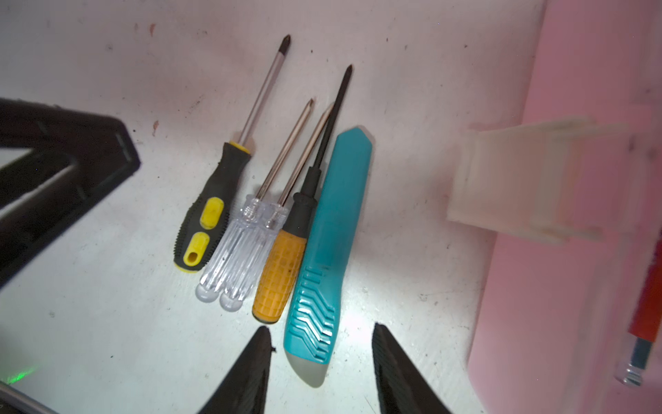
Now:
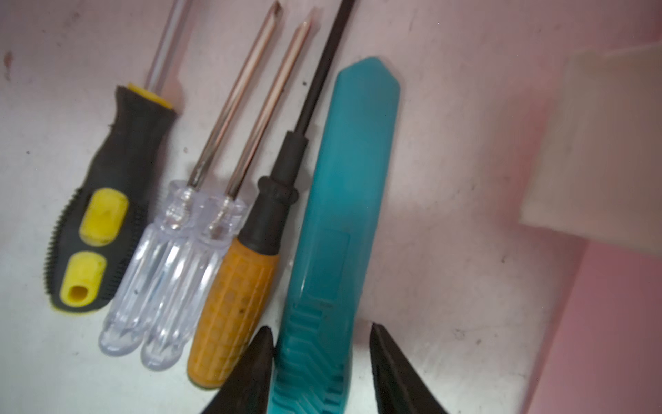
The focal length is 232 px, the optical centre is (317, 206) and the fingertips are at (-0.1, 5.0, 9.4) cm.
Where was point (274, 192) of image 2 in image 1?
[305, 201]
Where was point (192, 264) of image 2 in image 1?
[256, 244]
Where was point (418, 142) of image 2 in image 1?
[391, 174]
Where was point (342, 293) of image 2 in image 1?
[335, 261]
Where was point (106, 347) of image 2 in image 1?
[200, 296]
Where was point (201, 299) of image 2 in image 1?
[261, 266]
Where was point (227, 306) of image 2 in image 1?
[281, 269]
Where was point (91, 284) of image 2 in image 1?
[199, 252]
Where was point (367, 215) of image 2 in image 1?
[352, 215]
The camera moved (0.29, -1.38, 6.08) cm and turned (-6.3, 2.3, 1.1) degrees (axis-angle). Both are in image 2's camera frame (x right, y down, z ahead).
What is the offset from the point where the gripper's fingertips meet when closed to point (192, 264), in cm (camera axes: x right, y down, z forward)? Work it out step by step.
In image 1: (256, 244)
Lens distortion: small
Corrected for the turn = (256, 244) rotated by (6.3, -2.3, -1.1) degrees = (247, 220)
Parallax in x = 247 - 192 = 55 px
Pixels from centre = 247 - 317 = -70 px
Depth = (focal length * move right - pixels from centre * move ahead) / parallax = (232 * 0.29 - (-70) * 6.08) / 55 = (67.28 - (-425.6)) / 55 = 492.88 / 55 = 9.0 cm
Right of the camera = (x - centre x) * depth / focal length = (192 - 317) * 9.0 / 232 = -4.8 cm
Down from the camera = (y - centre y) * depth / focal length = (264 - 206) * 9.0 / 232 = 2.2 cm
From the fingertips = (right, down, depth) - fingertips = (-4.8, 2.2, 9.0) - (-0.1, 5.0, 9.4) = (-4.7, -2.8, -0.4) cm
If I closed now, would that point be between the fingertips? no
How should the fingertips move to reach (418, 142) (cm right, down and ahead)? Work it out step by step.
In image 1: (391, 174)
Lens distortion: small
Corrected for the turn = (391, 174) rotated by (6.3, -2.3, -1.1) degrees = (381, 147)
Parallax in x = 381 - 418 = -37 px
Pixels from centre = 381 - 317 = 64 px
Depth = (focal length * move right - pixels from centre * move ahead) / parallax = (232 * 0.29 - 64 * 6.08) / (-37) = (67.28 - 389.12) / (-37) = -321.84 / (-37) = 8.7 cm
Right of the camera = (x - centre x) * depth / focal length = (418 - 317) * 8.7 / 232 = 3.8 cm
Down from the camera = (y - centre y) * depth / focal length = (142 - 206) * 8.7 / 232 = -2.4 cm
From the fingertips = (right, down, depth) - fingertips = (3.8, -2.4, 8.7) - (-0.1, 5.0, 9.4) = (3.9, -7.4, -0.7) cm
If I closed now, would that point be between the fingertips? no
